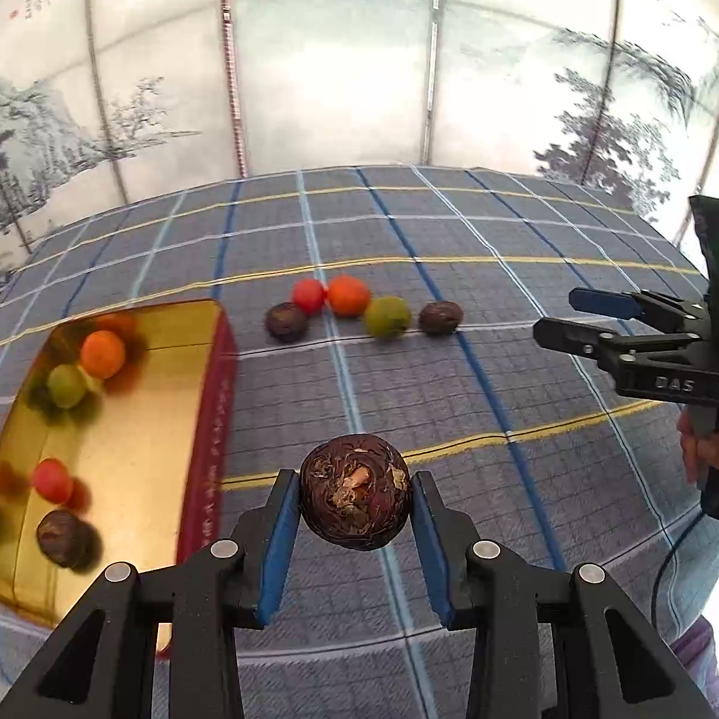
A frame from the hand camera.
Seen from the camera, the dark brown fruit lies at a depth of 10.0 cm.
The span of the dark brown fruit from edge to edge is 3.4 cm.
